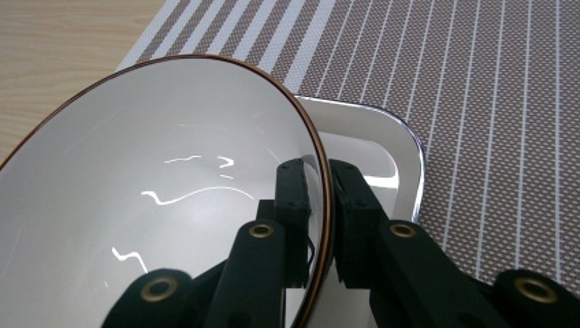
**Question:** Say the depth of the white square plate at pixel [402, 164]. Reply in plain English.
**Answer:** 13.5 centimeters from the camera.

**Question:** Given 40 centimeters, is the placemat at pixel [480, 82] nearer the camera than that?
**Answer:** yep

**Question:** The placemat at pixel [480, 82] and the spot at pixel [422, 123]: distance? Reply in plain English.
**Answer:** It's about 3.9 centimeters.

**Question:** From where this photo was taken, how far away is the spot at pixel [286, 59]? Reply in plain English.
**Answer:** Around 19.2 centimeters.

**Question:** Need the camera-distance difference: the spot at pixel [29, 64] minus the spot at pixel [397, 172]. Reply in plain English.
**Answer:** 12.1 centimeters, approximately.

**Question:** Which is closest to the camera between the spot at pixel [556, 181] and the spot at pixel [482, 45]? Reply in plain English.
**Answer:** It's the spot at pixel [556, 181].

**Question:** Please give distance of the spot at pixel [356, 89] from the white square plate at pixel [402, 164]. Reply in plain English.
**Answer:** Around 5.6 centimeters.

**Question:** How far from the spot at pixel [556, 181] is the spot at pixel [482, 45]? Reply in plain English.
**Answer:** It comes to 8.3 centimeters.

